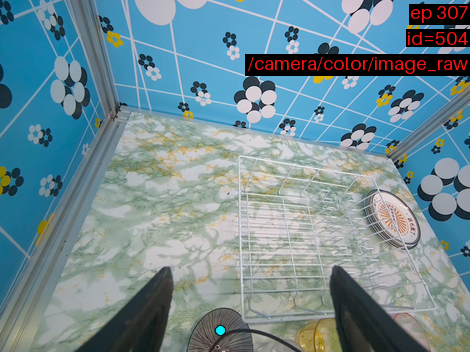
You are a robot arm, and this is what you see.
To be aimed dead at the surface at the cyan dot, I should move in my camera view down.
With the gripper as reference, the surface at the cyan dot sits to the left.
